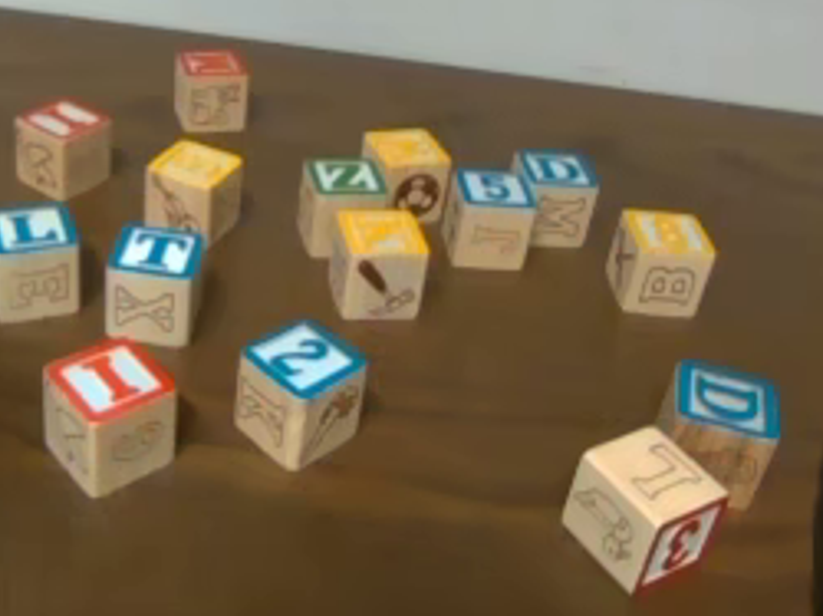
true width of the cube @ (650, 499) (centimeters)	4
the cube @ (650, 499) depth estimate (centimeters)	30
